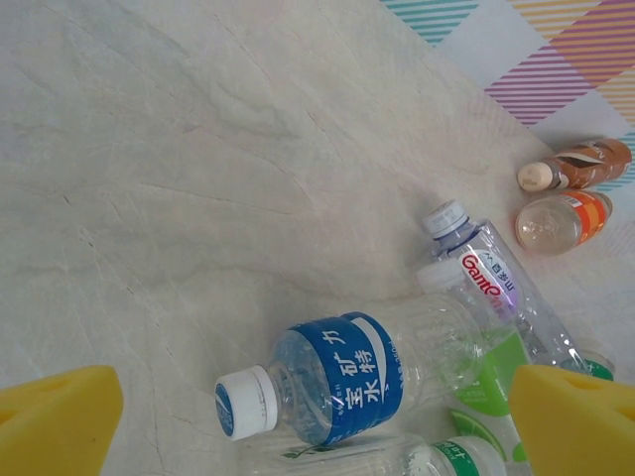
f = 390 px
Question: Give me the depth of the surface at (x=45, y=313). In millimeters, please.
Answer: about 188 mm

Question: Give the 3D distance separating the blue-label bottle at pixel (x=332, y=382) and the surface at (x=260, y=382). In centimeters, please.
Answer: about 3.4 cm

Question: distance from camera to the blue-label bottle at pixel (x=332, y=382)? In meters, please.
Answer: about 0.183 m

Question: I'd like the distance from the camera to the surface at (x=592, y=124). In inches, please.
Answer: about 19.5 in

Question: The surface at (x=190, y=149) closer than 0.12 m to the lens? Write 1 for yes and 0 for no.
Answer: 0

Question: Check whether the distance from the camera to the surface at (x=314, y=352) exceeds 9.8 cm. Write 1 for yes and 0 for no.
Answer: 1

